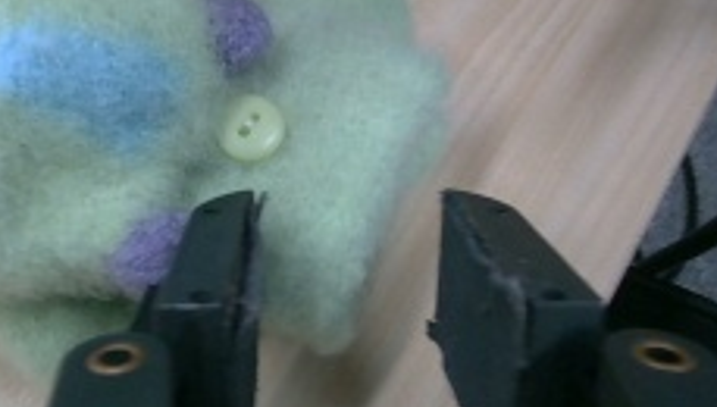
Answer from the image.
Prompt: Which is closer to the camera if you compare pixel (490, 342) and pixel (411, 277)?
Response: pixel (490, 342)

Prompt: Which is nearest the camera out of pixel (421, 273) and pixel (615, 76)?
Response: pixel (421, 273)

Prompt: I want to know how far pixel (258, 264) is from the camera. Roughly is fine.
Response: approx. 4 in

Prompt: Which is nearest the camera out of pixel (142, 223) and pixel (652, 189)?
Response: pixel (142, 223)

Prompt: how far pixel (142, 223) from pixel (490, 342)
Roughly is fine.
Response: approx. 2 in

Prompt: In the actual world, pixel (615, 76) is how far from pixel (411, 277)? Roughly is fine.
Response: approx. 3 in

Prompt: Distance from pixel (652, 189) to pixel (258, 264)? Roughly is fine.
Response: approx. 4 in

